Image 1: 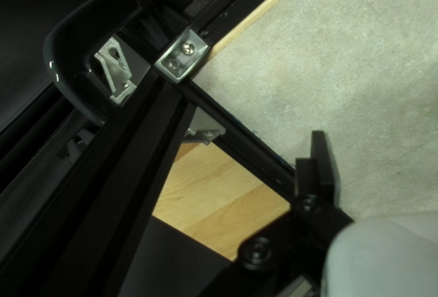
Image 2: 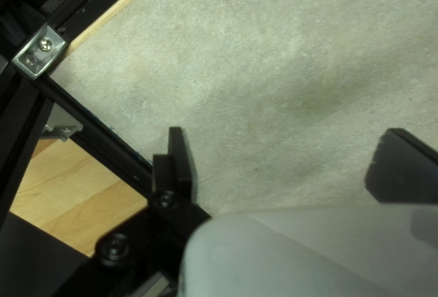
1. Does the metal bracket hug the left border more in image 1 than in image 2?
no
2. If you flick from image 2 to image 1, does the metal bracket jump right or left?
right
